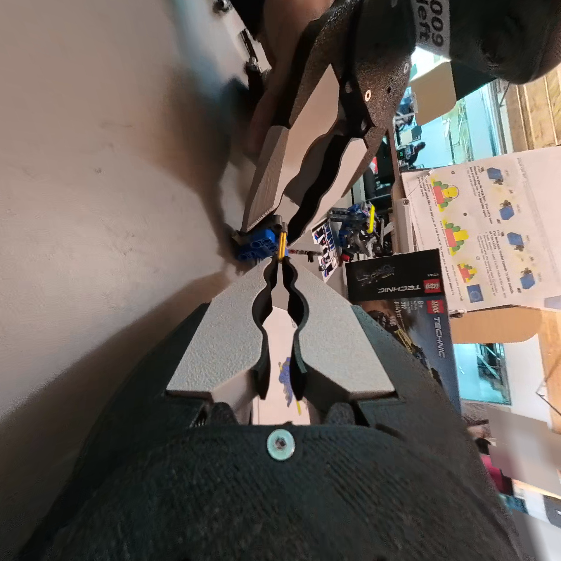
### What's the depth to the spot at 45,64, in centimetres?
Approximately 9.0 centimetres

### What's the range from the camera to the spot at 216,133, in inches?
Approximately 6.7 inches

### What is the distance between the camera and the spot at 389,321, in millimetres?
Approximately 373 millimetres

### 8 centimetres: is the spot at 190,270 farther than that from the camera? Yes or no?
Yes

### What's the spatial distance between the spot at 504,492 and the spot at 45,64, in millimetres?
Approximately 5602 millimetres

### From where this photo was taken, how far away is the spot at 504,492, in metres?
Approximately 3.369 metres

